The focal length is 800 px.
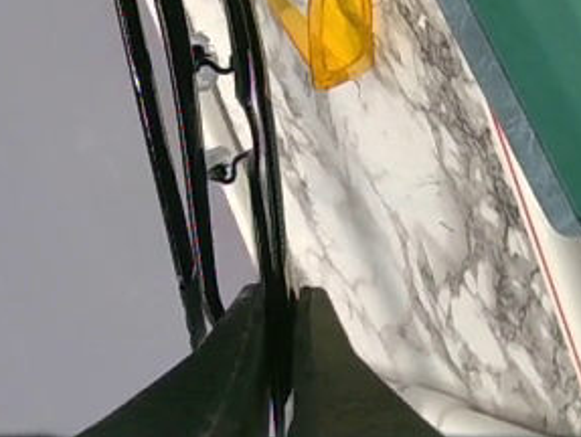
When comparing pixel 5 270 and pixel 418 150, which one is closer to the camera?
pixel 418 150

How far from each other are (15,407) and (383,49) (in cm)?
41.8

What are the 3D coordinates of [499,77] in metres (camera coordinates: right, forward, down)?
(0.071, 0.266, -0.048)

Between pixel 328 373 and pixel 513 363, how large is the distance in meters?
0.413

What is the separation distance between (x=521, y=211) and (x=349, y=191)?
171 millimetres

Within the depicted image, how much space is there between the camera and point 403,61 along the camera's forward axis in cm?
44.8

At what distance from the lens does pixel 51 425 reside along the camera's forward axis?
662 mm

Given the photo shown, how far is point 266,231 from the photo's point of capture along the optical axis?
0.417ft

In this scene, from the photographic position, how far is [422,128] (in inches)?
18.20

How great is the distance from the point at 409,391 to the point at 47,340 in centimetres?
29.9

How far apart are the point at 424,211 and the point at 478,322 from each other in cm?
7.9

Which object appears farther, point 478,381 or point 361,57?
point 478,381

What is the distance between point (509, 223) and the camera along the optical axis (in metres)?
0.430

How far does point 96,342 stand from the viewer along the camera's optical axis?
0.680 meters

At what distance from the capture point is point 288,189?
0.656 meters

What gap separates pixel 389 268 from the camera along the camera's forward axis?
56.6 cm

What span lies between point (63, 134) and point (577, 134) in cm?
49.0

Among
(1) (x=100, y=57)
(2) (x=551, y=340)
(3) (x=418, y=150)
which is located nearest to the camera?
(2) (x=551, y=340)

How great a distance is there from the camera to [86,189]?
676mm

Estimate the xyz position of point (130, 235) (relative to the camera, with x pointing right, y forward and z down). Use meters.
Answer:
(-0.137, 0.692, 0.015)

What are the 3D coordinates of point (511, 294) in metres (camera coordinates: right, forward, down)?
(0.128, 0.456, 0.044)

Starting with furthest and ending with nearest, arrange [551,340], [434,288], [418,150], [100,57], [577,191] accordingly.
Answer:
1. [100,57]
2. [434,288]
3. [418,150]
4. [551,340]
5. [577,191]

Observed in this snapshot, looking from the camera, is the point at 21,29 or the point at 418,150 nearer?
the point at 418,150
